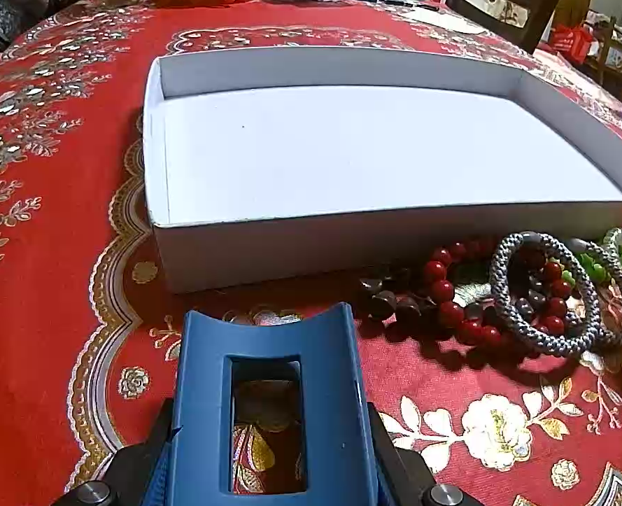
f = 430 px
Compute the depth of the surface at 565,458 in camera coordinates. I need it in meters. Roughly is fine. 0.12 m
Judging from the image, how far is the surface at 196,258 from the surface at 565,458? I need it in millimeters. 152 mm
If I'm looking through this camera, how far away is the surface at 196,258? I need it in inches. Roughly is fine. 6 in
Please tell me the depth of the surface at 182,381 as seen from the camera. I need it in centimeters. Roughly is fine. 10 cm
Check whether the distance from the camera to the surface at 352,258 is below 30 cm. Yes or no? Yes
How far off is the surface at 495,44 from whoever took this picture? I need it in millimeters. 615 mm
